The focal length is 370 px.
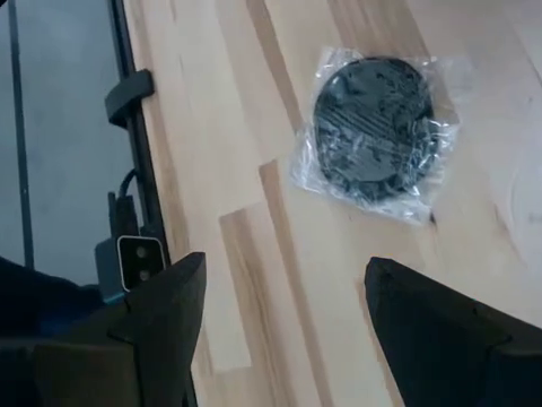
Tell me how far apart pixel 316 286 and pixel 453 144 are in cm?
12.1

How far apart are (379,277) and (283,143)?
0.610 ft

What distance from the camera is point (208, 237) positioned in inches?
11.23

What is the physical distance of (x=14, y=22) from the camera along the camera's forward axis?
6.596ft

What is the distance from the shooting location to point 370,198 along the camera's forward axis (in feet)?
0.775

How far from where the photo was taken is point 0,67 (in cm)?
200.0

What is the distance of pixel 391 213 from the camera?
231 mm

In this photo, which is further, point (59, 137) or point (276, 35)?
point (59, 137)

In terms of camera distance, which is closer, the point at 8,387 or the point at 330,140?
the point at 8,387

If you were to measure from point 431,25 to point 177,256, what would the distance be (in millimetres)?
244

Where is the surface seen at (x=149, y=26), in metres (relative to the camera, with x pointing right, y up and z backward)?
(-0.119, 0.172, -0.349)

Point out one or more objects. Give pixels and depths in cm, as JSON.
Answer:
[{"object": "packet", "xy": [375, 143], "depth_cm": 23.7}]

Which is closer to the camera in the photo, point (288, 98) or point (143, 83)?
point (288, 98)

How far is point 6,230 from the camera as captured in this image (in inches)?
69.76

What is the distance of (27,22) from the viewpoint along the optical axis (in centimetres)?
194.5

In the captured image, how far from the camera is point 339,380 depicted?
0.753 ft

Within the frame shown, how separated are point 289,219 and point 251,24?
0.165 m

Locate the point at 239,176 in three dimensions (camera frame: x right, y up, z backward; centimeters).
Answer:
(-2.4, 2.0, -28.1)
